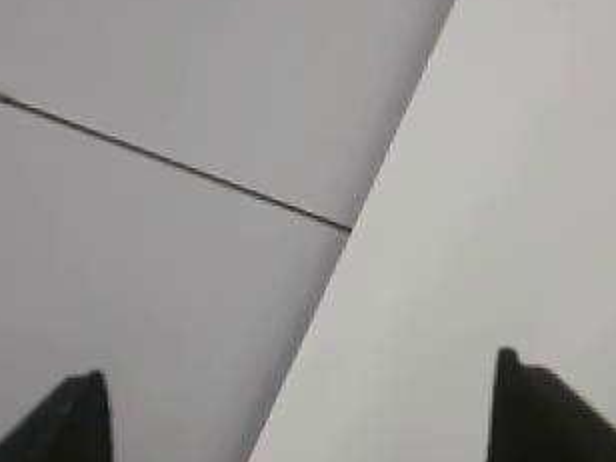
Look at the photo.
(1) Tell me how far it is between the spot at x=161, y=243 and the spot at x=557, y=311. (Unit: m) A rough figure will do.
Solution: Approximately 0.36 m.
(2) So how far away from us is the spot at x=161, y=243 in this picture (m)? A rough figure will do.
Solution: Approximately 0.69 m.
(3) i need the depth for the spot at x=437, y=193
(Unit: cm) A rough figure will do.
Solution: Approximately 56 cm.
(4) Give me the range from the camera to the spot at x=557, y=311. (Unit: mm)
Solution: Approximately 382 mm.
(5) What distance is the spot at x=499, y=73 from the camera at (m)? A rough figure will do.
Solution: Approximately 0.54 m.
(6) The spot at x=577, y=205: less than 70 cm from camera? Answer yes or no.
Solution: Yes.
